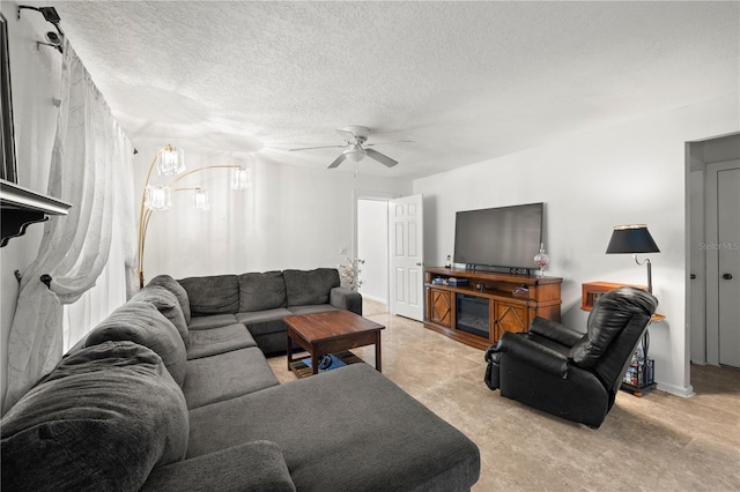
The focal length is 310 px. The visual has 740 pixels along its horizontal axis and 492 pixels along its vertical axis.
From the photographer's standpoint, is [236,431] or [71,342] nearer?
[236,431]

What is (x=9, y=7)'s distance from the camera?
4.48 feet

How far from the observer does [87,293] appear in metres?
2.14

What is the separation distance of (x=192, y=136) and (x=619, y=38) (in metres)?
3.70

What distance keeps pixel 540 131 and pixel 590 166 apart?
26.1 inches

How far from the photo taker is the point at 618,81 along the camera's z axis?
2246 millimetres

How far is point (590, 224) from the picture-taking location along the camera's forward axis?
11.0 ft

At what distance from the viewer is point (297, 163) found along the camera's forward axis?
4531 millimetres

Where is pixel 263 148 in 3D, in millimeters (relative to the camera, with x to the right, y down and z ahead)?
(-1302, -1189, 3834)

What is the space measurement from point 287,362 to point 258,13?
2.96 metres

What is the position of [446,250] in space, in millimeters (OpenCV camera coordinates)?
(1255, 66, 5141)

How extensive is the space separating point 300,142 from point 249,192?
129 cm

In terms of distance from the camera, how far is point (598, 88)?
2350 millimetres

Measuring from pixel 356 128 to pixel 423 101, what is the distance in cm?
77

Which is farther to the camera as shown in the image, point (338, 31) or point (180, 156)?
point (180, 156)

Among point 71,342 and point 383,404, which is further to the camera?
point 71,342

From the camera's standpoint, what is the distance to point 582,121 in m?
3.01

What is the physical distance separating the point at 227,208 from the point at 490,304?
3.62 metres

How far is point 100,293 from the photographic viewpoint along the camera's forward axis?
2.37 metres

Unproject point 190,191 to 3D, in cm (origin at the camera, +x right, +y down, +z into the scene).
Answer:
(-231, -71, 404)

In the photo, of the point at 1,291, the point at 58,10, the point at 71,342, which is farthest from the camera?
the point at 71,342

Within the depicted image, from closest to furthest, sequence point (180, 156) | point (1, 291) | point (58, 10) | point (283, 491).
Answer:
point (283, 491) < point (1, 291) < point (58, 10) < point (180, 156)

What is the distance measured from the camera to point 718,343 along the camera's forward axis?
324cm
